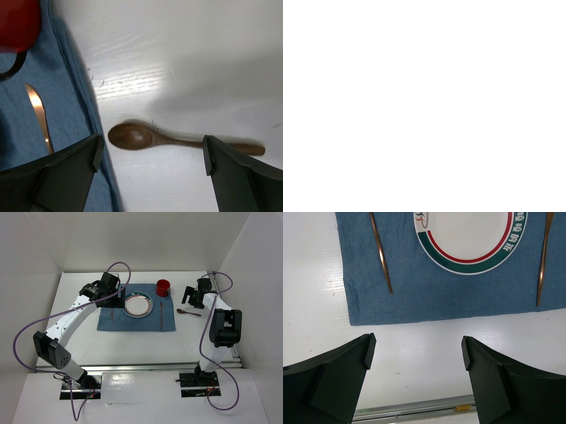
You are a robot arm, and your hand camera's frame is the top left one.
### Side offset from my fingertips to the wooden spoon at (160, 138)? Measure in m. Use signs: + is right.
0.006

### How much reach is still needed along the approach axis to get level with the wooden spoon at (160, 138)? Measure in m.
0.032

